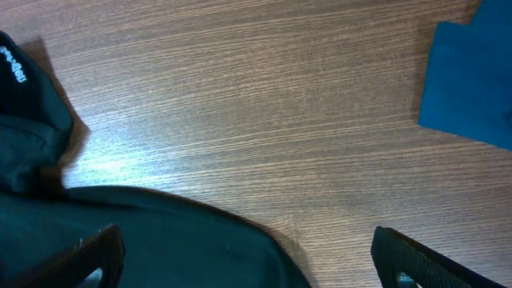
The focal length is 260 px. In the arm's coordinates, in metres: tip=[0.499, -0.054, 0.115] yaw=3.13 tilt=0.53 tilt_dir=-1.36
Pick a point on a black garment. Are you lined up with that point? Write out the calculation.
Black garment: pixel (194, 248)
Where the gripper would land: (272, 197)
Offset right in the image ≈ -0.067 m
Offset up in the image ≈ -0.045 m
Image right, in the arm's axes = (cos(yaw), sin(yaw)) = (cos(3.13), sin(3.13)) = (-1.000, 0.012)
Image up, in the arm's axes = (-sin(yaw), cos(yaw)) = (-0.012, -1.000)
Move = offset right · image right + offset up · image up = -0.067 · (-1.000, 0.012) + (-0.045) · (-0.012, -1.000) = (0.068, 0.044) m
Goal = tip + move = (0.499, -0.054) + (0.068, 0.044) = (0.567, -0.010) m
Distance to move = √(0.068² + 0.044²) = 0.081 m
Lined up (within 0.02 m)? 0.081 ≥ 0.02, so no
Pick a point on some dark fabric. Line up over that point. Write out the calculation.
Dark fabric: pixel (466, 101)
Where the gripper would land: (272, 197)
Offset right in the image ≈ 0.145 m
Offset up in the image ≈ 0.076 m
Image right, in the arm's axes = (cos(yaw), sin(yaw)) = (cos(3.13), sin(3.13)) = (-1.000, 0.012)
Image up, in the arm's axes = (-sin(yaw), cos(yaw)) = (-0.012, -1.000)
Move = offset right · image right + offset up · image up = 0.145 · (-1.000, 0.012) + 0.076 · (-0.012, -1.000) = (-0.146, -0.074) m
Goal = tip + move = (0.499, -0.054) + (-0.146, -0.074) = (0.353, -0.128) m
Distance to move = √((-0.146)² + (-0.074)²) = 0.164 m
Lined up already (within 0.02 m)? 0.164 ≥ 0.02, so no
